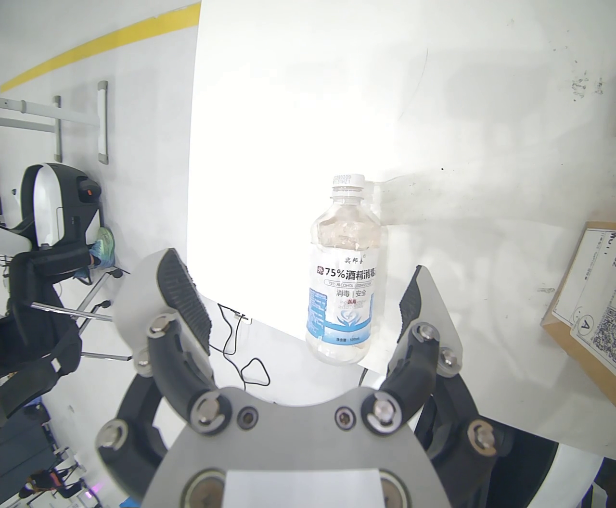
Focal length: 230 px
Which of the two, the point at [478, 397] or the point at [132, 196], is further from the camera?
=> The point at [132, 196] lies farther out.
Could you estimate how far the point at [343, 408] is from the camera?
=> The point at [343, 408] sits about 6.1 cm away.
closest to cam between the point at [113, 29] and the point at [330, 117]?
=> The point at [330, 117] sits closer.
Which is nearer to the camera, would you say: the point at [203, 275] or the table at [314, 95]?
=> Pretty sure it's the table at [314, 95].
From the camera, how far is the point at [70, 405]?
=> The camera is 259.3 cm from the point at [70, 405].
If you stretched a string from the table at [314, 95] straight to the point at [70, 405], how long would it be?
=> 422.9 cm
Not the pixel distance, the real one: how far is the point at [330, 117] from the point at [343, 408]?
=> Somewhere around 25.7 cm.
